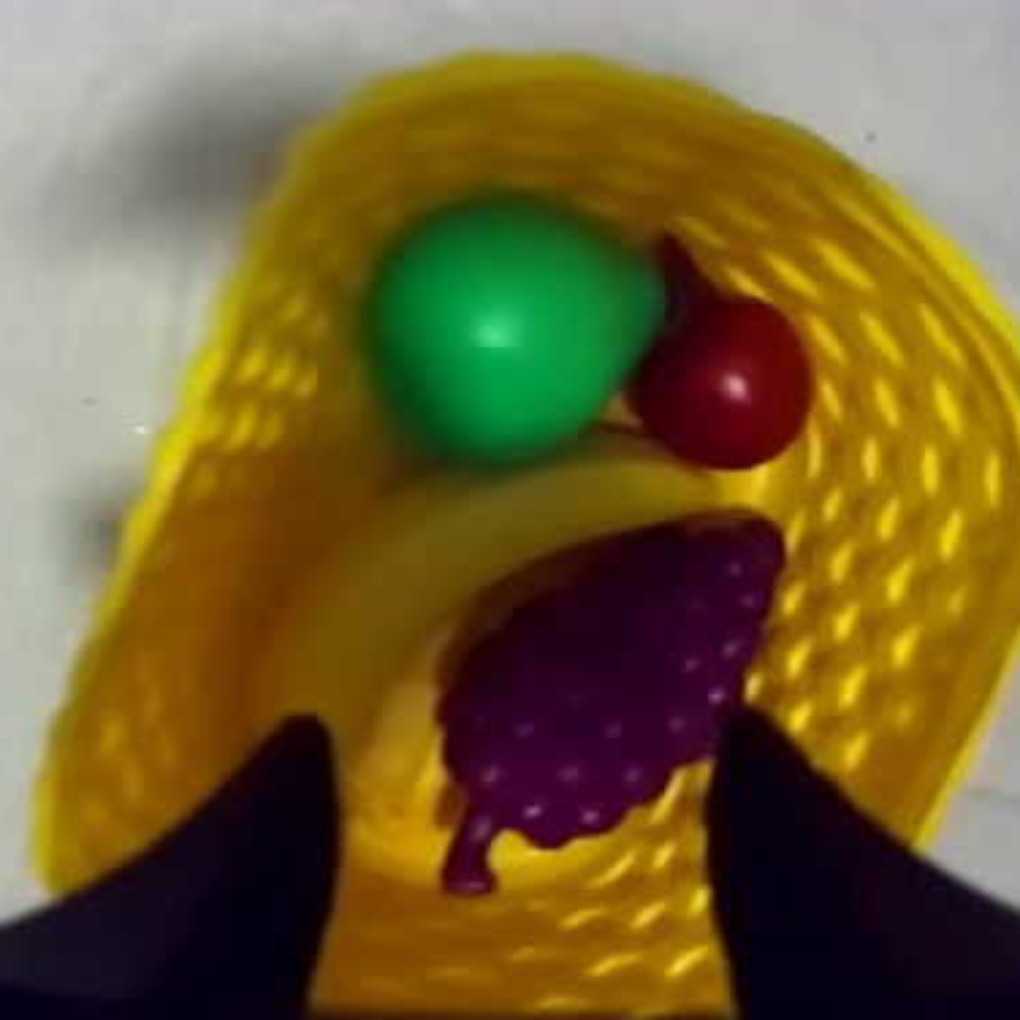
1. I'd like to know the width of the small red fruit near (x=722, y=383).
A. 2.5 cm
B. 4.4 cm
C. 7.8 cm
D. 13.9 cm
B
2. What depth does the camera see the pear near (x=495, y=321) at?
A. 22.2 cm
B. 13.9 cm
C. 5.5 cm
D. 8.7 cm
A
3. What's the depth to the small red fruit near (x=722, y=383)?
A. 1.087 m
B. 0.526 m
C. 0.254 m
C
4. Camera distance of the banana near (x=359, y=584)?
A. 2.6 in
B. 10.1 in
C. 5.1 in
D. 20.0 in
B
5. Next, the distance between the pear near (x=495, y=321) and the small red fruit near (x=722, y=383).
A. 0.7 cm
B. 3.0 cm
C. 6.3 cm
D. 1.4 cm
C
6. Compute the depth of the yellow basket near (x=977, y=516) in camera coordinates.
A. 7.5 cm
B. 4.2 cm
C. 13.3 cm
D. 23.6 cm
D
